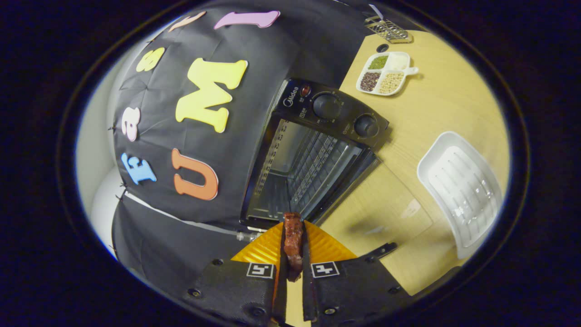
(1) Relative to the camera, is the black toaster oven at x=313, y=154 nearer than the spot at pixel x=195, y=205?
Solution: Yes.
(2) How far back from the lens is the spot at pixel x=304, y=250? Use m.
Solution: 0.085m.
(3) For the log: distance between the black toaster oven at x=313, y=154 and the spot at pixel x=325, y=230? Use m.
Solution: 0.227m.
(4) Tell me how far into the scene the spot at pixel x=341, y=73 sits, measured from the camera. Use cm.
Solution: 46.6cm.
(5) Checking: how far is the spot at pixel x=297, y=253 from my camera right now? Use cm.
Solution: 8.3cm.
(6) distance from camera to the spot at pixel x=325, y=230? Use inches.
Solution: 12.4in.
